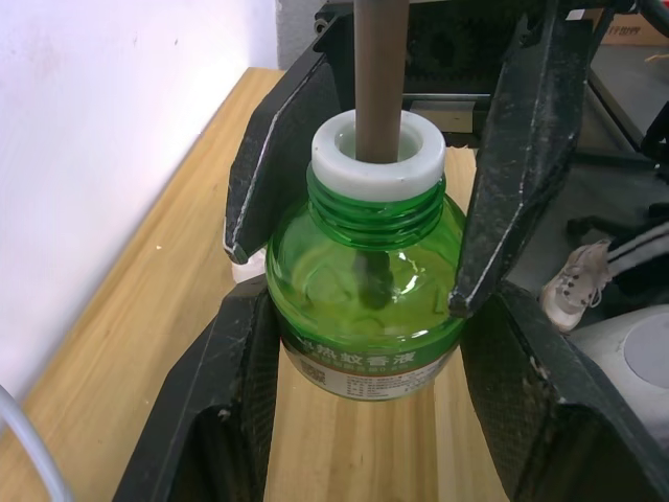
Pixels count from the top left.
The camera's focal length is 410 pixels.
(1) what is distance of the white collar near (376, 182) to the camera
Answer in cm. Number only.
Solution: 5.7
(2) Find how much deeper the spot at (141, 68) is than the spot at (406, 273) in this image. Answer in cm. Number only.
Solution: 26.4
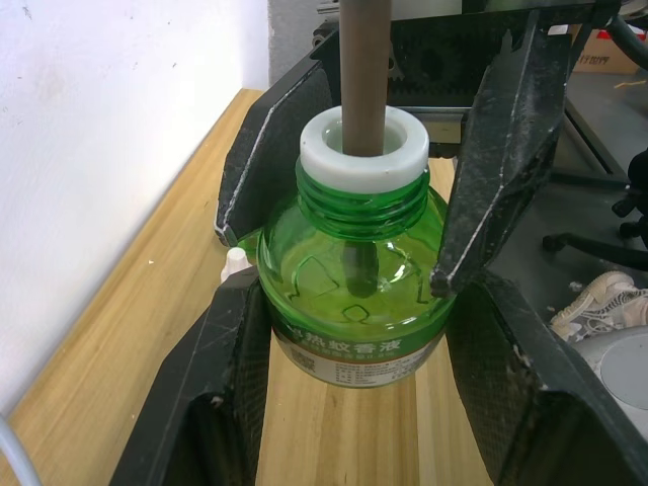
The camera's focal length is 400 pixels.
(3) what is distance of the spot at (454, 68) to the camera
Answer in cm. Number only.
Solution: 10.1
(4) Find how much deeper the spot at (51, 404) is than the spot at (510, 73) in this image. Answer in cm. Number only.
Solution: 16.1
